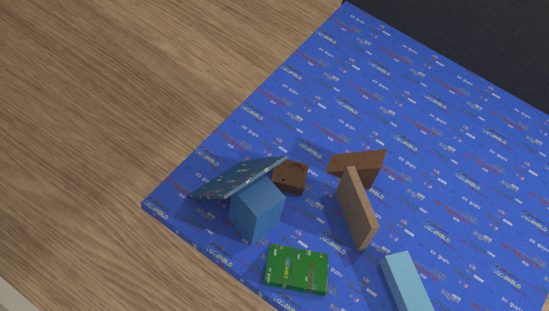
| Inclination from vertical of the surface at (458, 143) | 90 degrees |
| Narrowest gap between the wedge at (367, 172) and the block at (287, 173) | 1.7 in |
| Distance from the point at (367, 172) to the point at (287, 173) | 7.0 in |
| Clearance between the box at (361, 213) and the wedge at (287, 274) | 2.5 in |
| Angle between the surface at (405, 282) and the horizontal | 0 degrees |
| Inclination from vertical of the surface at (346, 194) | 0 degrees |
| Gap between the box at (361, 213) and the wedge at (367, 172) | 1.2 in |
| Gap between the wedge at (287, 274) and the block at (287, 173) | 5.0 in |
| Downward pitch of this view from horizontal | 56 degrees |
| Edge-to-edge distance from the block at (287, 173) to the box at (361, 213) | 2.9 in |
